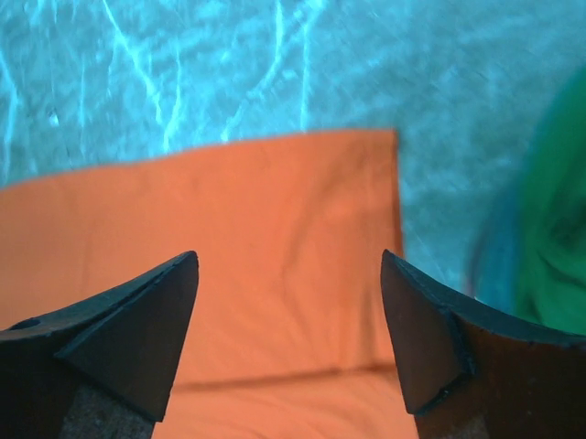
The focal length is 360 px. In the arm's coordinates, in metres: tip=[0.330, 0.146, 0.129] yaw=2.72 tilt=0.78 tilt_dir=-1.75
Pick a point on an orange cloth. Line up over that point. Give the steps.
Orange cloth: at (287, 219)
Spot straight below the gripper: (331, 223)
Error right in the image ≈ -0.033 m
Error up in the image ≈ 0.003 m
Image right, in the arm's axes = (cos(yaw), sin(yaw)) = (cos(2.72), sin(2.72)) = (-0.912, 0.409)
Image up, in the arm's axes = (-sin(yaw), cos(yaw)) = (-0.409, -0.912)
Move = error right · image right + error up · image up = -0.033 · (-0.912, 0.409) + 0.003 · (-0.409, -0.912) = (0.029, -0.016) m
New position = tip + move = (0.330, 0.146) + (0.029, -0.016) = (0.359, 0.130) m
Distance to move = √(0.029² + (-0.016)²) = 0.033 m
Lined up already (within 0.02 m)? 0.033 ≥ 0.02, so no
